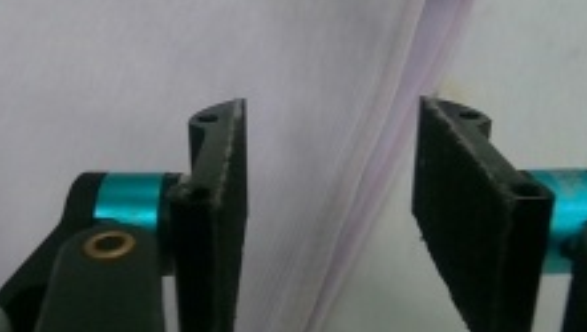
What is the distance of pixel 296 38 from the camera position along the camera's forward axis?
165 millimetres

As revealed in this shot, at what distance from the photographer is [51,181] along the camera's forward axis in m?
0.148

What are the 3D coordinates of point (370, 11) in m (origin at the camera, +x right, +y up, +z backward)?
(0.021, 0.043, -0.159)

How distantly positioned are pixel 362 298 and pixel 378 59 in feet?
0.201

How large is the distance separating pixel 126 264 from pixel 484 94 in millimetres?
116

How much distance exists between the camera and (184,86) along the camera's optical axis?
0.529 feet

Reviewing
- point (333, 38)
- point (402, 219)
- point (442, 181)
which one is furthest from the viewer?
point (333, 38)

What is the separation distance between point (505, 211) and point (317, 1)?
0.112 m

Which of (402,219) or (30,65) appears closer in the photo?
(402,219)

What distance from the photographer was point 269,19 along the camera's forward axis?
170mm

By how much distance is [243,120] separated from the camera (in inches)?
3.89

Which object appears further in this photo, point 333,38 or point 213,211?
point 333,38

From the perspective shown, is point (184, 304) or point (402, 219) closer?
point (184, 304)

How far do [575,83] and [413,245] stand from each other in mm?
65

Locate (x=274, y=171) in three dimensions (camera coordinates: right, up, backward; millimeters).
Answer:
(-5, -1, -146)

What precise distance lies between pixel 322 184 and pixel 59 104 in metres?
0.079

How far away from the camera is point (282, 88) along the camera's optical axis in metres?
0.159

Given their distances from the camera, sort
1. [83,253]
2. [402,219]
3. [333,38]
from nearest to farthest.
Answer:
[83,253]
[402,219]
[333,38]

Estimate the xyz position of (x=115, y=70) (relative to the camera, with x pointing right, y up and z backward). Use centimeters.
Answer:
(-5.2, 2.8, -16.6)

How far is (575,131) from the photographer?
5.77 inches

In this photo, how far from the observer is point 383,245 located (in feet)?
0.440

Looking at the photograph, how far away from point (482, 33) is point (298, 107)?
2.28 inches

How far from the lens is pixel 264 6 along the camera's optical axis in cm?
17.3
